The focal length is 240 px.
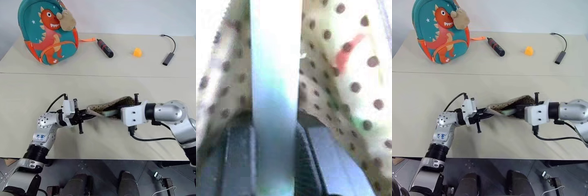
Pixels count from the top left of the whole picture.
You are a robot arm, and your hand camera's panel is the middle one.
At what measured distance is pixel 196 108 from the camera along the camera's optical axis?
74mm

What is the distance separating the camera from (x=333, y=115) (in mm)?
96

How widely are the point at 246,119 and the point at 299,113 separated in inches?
0.73

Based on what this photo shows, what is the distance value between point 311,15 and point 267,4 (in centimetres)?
2.0

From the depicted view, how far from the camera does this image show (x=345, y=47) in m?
0.08

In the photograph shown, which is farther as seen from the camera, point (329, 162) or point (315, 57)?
point (315, 57)

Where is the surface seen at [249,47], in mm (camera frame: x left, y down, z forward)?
(15, -17, 81)

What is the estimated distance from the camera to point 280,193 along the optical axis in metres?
0.09

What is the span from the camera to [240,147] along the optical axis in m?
0.07

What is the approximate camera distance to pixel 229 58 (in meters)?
0.08

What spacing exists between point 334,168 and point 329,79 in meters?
0.04

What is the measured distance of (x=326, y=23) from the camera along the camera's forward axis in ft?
0.27

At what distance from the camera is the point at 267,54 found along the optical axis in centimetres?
7.4

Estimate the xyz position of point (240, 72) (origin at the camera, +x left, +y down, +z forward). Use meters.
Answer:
(0.019, -0.009, 0.083)

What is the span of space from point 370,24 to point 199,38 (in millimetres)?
52
